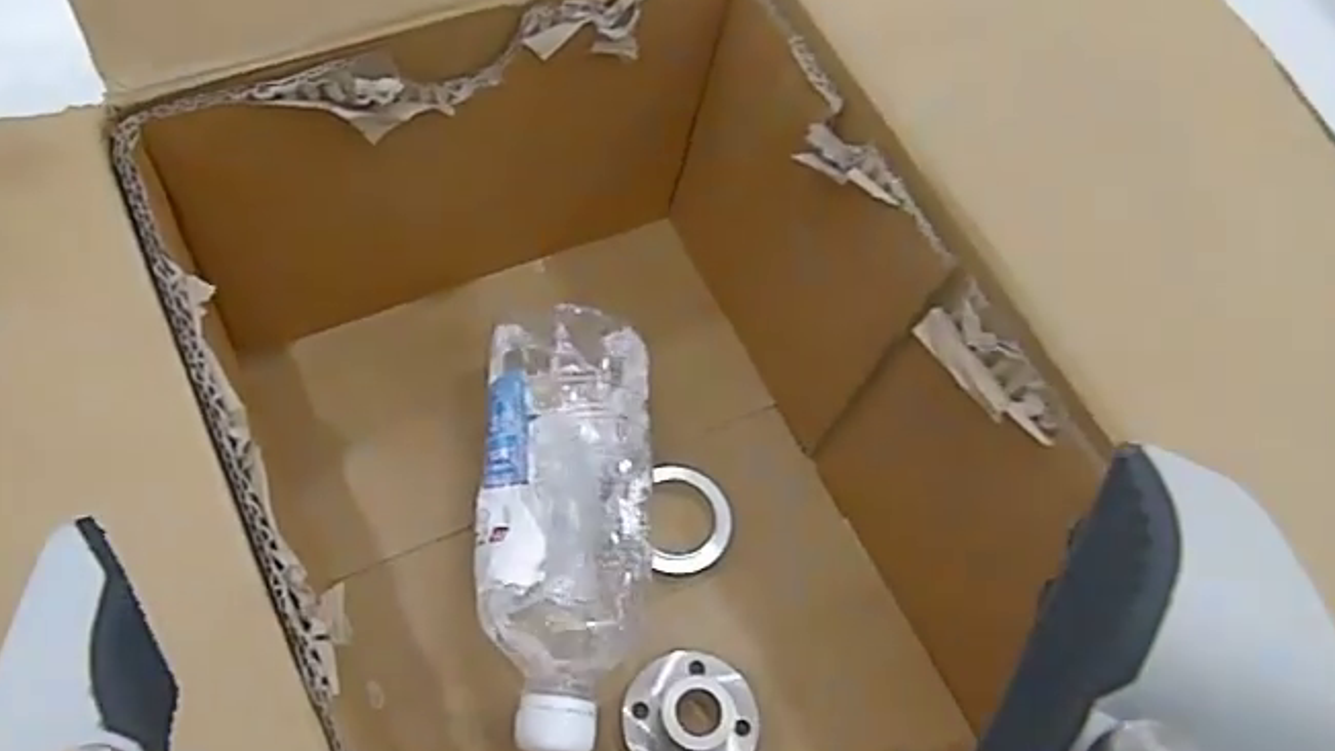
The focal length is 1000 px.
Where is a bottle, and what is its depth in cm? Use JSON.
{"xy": [562, 503], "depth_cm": 37.3}
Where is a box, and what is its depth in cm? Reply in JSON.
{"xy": [946, 193], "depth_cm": 32.4}
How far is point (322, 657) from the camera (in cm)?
24.8
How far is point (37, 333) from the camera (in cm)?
25.8
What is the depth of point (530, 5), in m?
0.346
